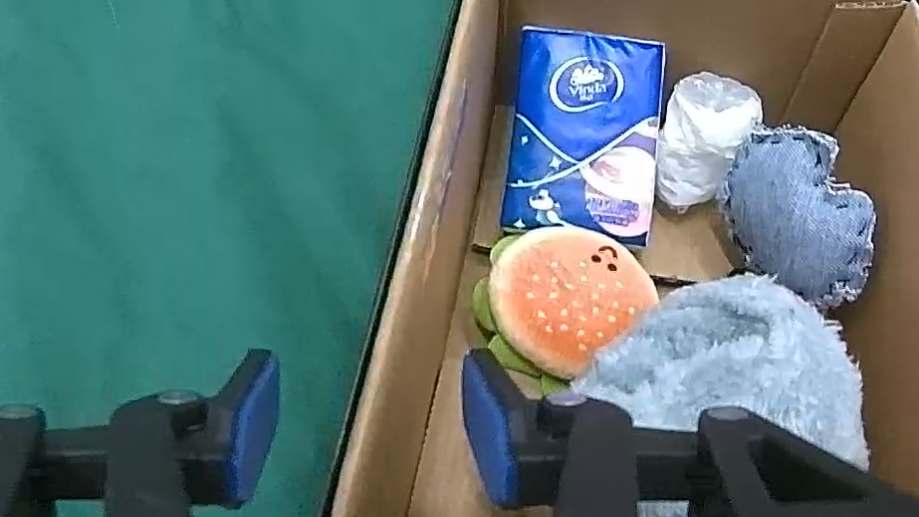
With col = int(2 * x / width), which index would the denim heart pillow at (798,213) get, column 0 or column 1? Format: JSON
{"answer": "column 1"}
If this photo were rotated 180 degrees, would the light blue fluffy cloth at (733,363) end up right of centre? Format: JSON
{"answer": "no"}
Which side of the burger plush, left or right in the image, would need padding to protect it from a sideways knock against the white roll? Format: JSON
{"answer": "right"}
